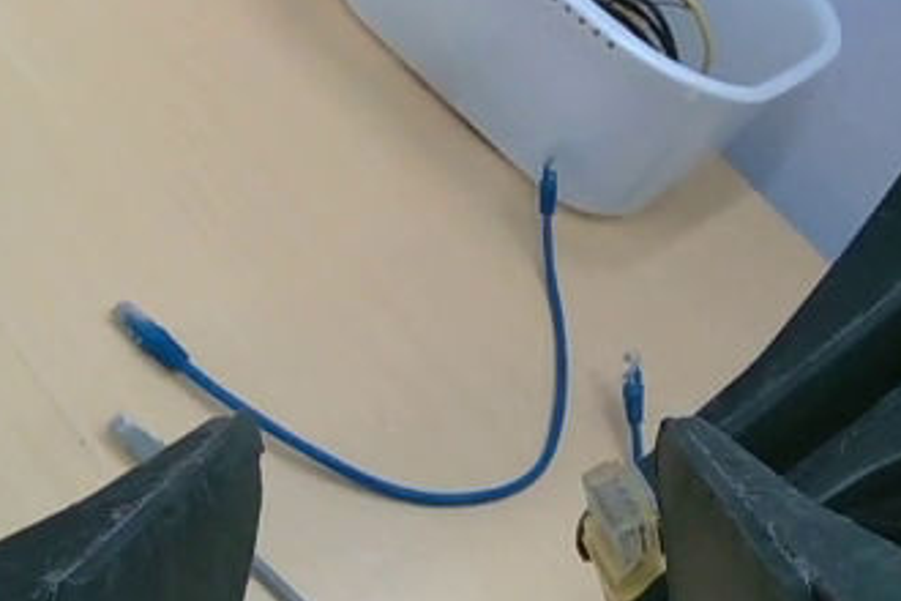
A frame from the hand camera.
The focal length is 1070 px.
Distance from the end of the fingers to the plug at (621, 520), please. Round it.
3 cm.

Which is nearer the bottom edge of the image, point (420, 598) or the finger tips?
Point (420, 598).

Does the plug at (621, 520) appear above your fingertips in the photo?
No.

